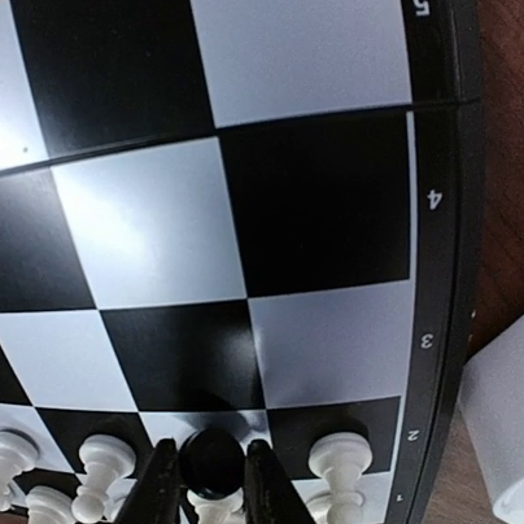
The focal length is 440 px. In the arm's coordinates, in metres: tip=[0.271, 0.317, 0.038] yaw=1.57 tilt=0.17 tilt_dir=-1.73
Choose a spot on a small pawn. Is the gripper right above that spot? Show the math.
Small pawn: pixel (108, 458)
Where the gripper would land: (212, 460)
Error right in the picture ~ -0.028 m
Error up in the picture ~ -0.010 m
Picture right, in the arm's axes = (cos(yaw), sin(yaw)) = (cos(1.57), sin(1.57)) = (0.001, 1.000)
Picture up, in the arm's axes = (-sin(yaw), cos(yaw)) = (-1.000, 0.001)
Move = error right * picture right + error up * picture up = -0.028 * (0.001, 1.000) + (-0.010) * (-1.000, 0.001) = (0.010, -0.028) m
Goal = tip + move = (0.271, 0.317) + (0.010, -0.028) = (0.281, 0.289) m
Distance to move = sqrt(0.010**2 + (-0.028)**2) = 0.030 m
Lined up (within 0.02 m)? 0.030 >= 0.02, so no
